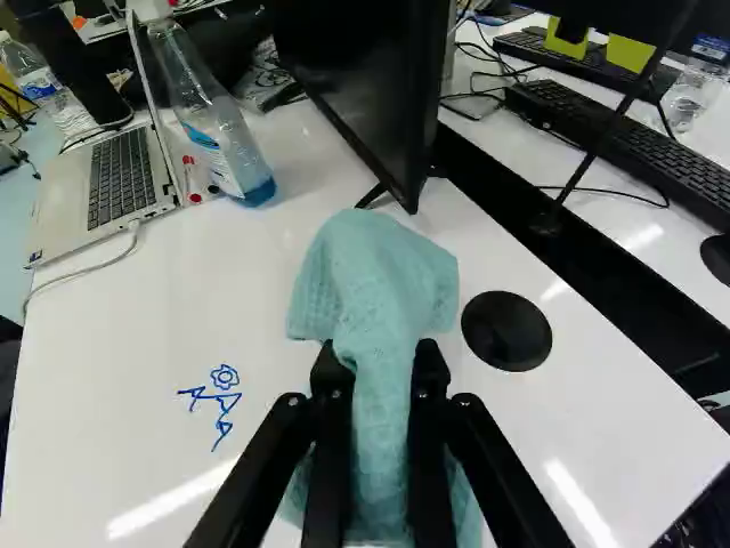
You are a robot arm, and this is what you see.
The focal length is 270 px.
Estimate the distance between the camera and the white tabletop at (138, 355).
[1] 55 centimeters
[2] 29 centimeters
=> [2]
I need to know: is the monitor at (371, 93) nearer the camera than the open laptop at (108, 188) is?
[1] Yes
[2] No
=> [1]
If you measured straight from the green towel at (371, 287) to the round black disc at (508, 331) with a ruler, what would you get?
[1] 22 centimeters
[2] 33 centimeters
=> [1]
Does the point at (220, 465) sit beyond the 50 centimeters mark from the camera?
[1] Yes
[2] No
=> [2]
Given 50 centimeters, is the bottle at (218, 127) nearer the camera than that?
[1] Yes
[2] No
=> [1]
